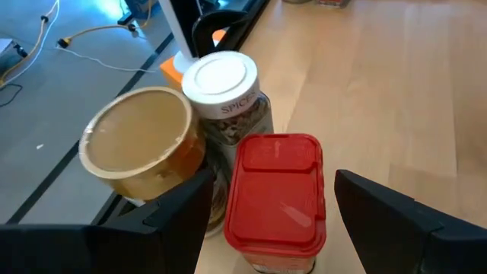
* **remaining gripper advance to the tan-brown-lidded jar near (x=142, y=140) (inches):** 0.6
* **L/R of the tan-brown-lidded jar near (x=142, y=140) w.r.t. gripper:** left
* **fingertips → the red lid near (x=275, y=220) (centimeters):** 2.0
